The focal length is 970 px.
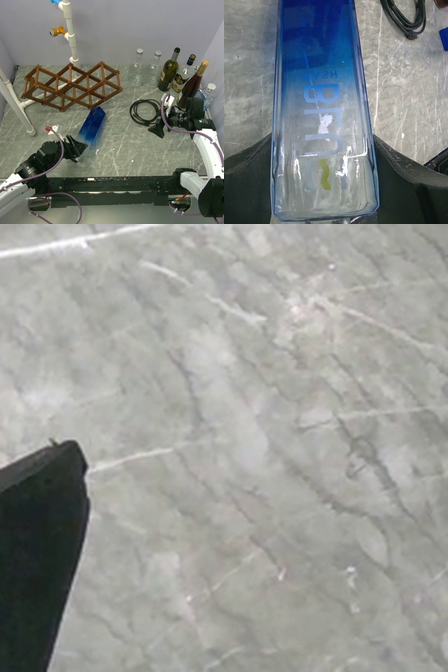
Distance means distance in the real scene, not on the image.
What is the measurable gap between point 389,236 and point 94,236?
0.323ft

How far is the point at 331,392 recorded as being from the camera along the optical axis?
0.306m

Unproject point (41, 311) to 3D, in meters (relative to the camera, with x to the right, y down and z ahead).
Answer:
(-0.058, -0.045, 0.331)

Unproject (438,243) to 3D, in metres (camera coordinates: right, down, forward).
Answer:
(0.069, -0.066, 0.304)

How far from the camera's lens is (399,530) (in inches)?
11.66

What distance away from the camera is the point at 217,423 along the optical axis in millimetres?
313

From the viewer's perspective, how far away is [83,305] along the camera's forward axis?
32.8 centimetres

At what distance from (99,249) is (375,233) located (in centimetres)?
9.2

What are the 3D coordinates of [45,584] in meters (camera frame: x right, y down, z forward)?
(-0.024, 0.018, 0.142)

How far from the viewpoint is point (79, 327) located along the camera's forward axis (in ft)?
1.073

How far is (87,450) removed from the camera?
1.054 ft

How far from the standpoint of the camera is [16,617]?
133mm

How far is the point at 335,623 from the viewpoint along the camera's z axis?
29.7cm

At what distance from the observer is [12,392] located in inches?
12.96
